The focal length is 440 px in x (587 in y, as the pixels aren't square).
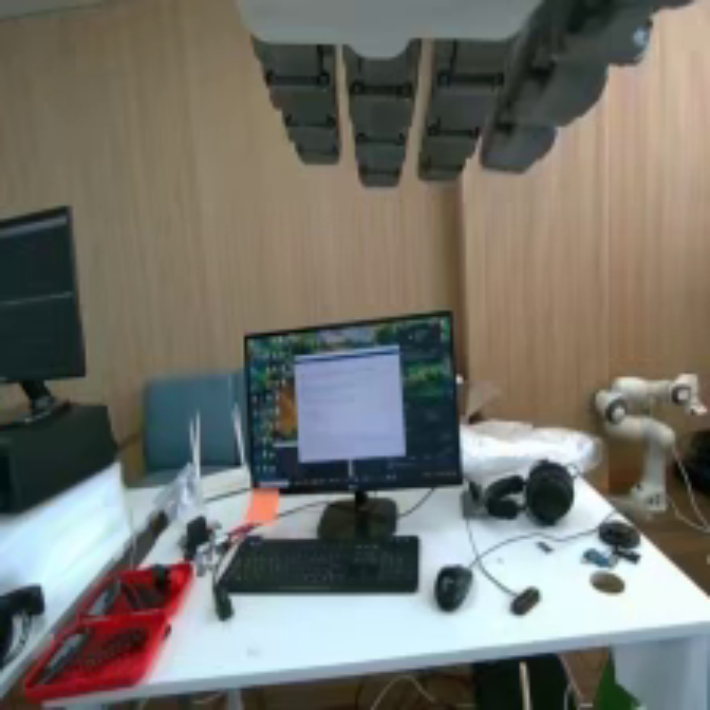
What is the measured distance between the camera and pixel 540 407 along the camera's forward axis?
2567 mm

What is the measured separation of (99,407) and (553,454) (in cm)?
128.1

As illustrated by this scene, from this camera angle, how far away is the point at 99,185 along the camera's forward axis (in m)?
2.647

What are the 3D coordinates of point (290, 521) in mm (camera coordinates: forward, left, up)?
(1184, 190, -346)

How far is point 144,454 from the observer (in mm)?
2722

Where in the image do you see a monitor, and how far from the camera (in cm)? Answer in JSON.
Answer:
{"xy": [353, 404], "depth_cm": 109.9}

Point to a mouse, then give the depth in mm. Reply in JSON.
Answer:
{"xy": [454, 587], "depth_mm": 832}

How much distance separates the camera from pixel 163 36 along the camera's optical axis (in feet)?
8.403

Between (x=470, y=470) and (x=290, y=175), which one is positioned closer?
(x=470, y=470)

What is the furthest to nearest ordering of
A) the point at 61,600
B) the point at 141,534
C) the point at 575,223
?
1. the point at 575,223
2. the point at 141,534
3. the point at 61,600

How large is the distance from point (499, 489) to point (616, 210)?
207.2cm

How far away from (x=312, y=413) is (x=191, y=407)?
185.6 cm

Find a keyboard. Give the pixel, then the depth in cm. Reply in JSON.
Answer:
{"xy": [324, 562], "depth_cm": 98.2}

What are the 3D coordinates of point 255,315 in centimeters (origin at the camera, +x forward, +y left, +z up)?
(271.4, 65.2, 17.8)

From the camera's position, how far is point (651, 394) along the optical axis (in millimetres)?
2473

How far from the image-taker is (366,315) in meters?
2.711

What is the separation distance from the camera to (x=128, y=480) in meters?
2.711

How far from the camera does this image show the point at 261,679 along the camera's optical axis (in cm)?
75.3

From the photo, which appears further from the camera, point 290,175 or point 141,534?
point 290,175

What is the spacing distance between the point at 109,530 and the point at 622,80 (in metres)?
3.022

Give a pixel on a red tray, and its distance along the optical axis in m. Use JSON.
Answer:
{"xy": [109, 651], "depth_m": 0.811}
